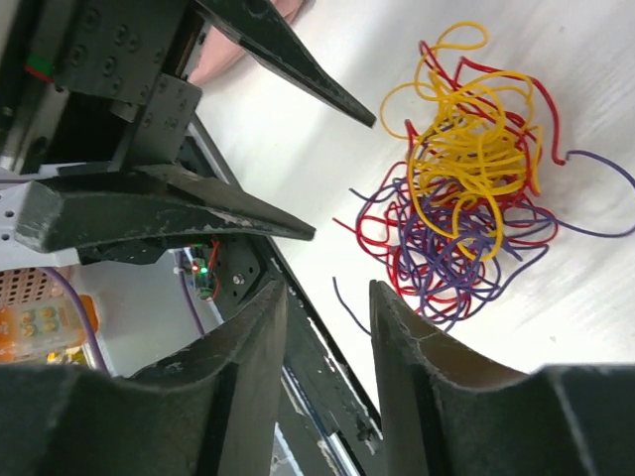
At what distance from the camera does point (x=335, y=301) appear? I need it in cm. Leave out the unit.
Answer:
36.1
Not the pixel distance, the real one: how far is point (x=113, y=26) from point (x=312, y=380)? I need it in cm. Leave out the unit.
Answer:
32.6
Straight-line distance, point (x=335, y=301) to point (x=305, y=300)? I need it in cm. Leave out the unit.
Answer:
3.8
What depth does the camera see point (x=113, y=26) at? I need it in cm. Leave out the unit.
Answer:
12.8
